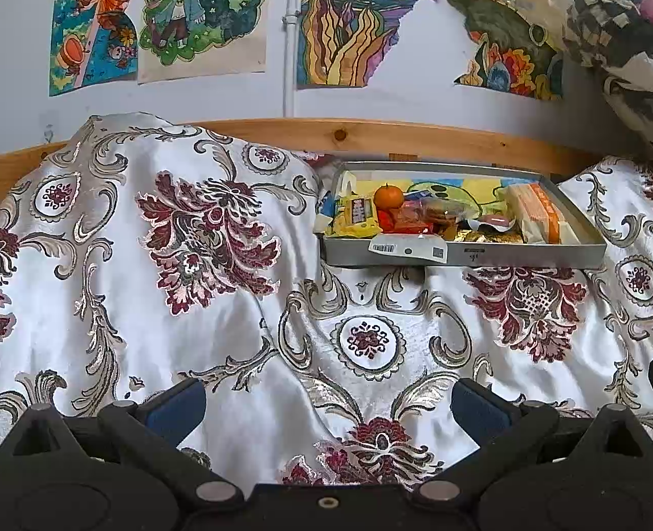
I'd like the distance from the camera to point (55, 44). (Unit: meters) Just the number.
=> 0.580
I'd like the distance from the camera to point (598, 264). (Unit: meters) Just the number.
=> 0.384
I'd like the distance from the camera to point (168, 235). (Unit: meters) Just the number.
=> 0.327
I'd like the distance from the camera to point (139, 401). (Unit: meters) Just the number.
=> 0.229
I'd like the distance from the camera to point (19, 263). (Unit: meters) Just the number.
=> 0.260
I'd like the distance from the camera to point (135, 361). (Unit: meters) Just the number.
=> 0.257
